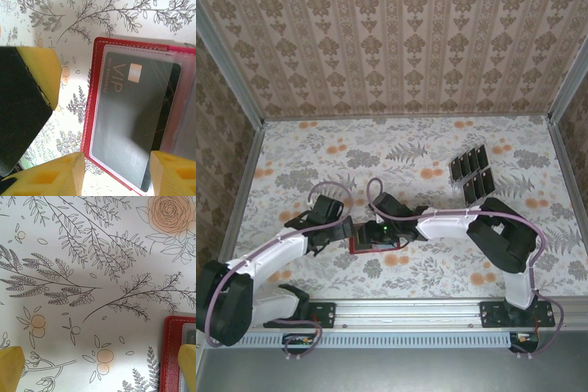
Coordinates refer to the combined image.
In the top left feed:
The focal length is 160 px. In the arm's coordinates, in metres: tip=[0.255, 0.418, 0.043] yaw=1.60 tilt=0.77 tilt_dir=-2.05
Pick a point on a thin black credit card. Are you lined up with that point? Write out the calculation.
Thin black credit card: at (134, 118)
Spot straight below the gripper: (140, 145)
Offset right in the image ~ -0.003 m
Offset up in the image ~ 0.019 m
Image right, in the arm's axes = (cos(yaw), sin(yaw)) = (cos(1.60), sin(1.60)) = (-0.029, 1.000)
Image up, in the arm's axes = (-sin(yaw), cos(yaw)) = (-1.000, -0.029)
Move = offset right * image right + offset up * image up = -0.003 * (-0.029, 1.000) + 0.019 * (-1.000, -0.029) = (-0.019, -0.004) m
Target = tip + move = (0.255, 0.418) + (-0.019, -0.004) = (0.236, 0.414) m
Distance to move = sqrt((-0.019)**2 + (-0.004)**2) = 0.019 m
Lined up (within 0.02 m)? 0.019 < 0.02, so yes
